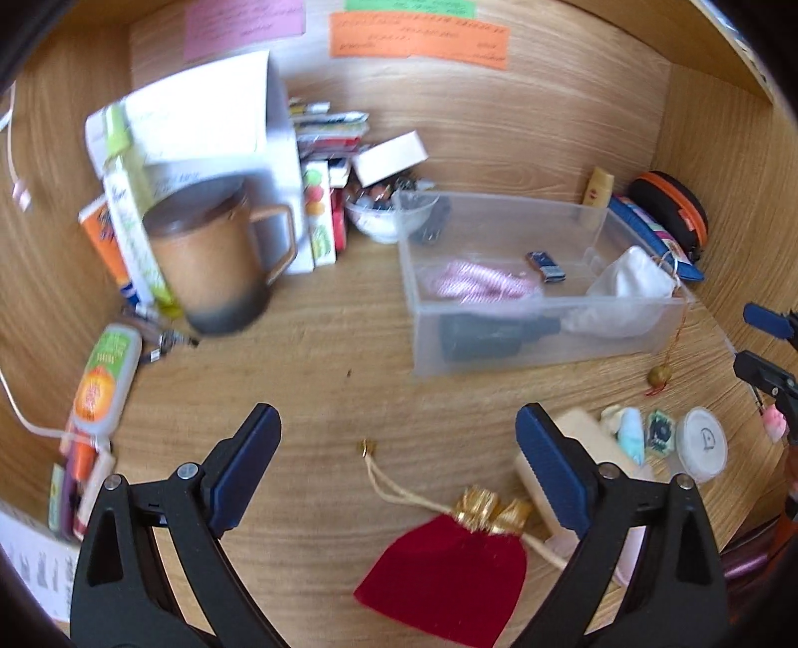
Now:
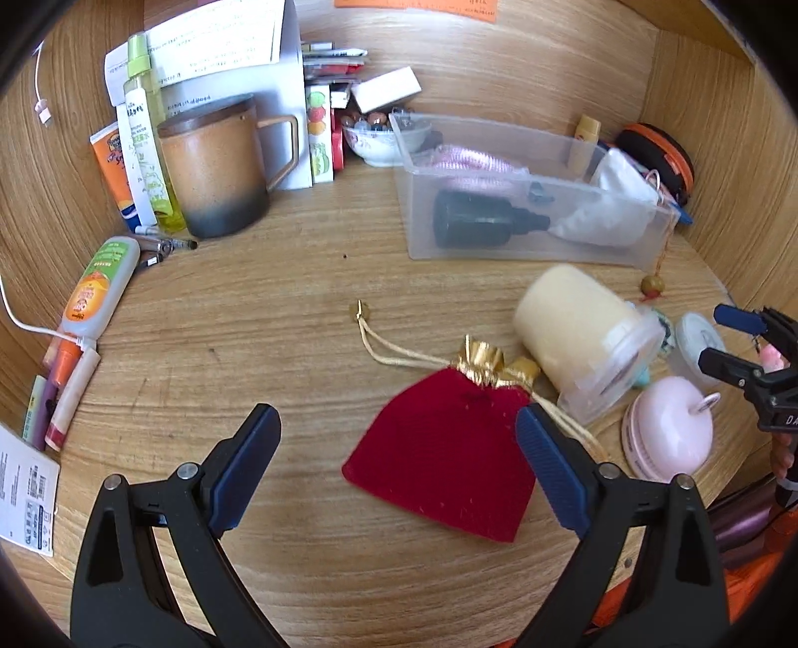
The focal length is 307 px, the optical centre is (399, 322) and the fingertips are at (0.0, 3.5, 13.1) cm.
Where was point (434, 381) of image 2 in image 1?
[435, 527]
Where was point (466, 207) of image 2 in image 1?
[474, 325]
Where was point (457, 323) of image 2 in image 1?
[460, 453]
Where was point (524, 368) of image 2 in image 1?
[518, 511]
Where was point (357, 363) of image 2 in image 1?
[365, 497]
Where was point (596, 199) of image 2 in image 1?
[610, 303]
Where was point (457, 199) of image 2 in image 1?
[465, 319]
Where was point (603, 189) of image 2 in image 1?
[619, 294]
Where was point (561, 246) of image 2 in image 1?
[571, 343]
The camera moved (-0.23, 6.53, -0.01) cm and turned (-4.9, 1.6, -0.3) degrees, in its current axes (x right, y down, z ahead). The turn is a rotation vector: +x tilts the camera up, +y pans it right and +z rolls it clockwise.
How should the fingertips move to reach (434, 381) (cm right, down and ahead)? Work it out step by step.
Same point in image 1: (435, 527)
Lens distortion: too large to triangulate
Estimated depth ≈ 13.9 cm
Right of the camera = (x − centre x) × depth / focal length = (434 − 399) × 13.9 / 307 = 1.6 cm
Down from the camera = (y − centre y) × depth / focal length = (381 − 322) × 13.9 / 307 = 2.7 cm
Offset = (right, down, depth) − fingertips = (1.6, 2.7, 13.9) − (0.0, 3.5, 13.1) = (1.6, -0.8, 0.8) cm
Between the fingers? maybe
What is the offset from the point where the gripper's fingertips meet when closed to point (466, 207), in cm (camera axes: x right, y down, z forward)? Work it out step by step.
Same point in image 1: (474, 325)
Lens distortion: too large to triangulate
Estimated depth ≈ 18.5 cm
Right of the camera ≈ 4.3 cm
Down from the camera ≈ -7.5 cm
Offset = (right, down, depth) − fingertips = (4.3, -7.5, 18.5) − (0.0, 3.5, 13.1) = (4.3, -11.0, 5.4) cm
Between the fingers? no
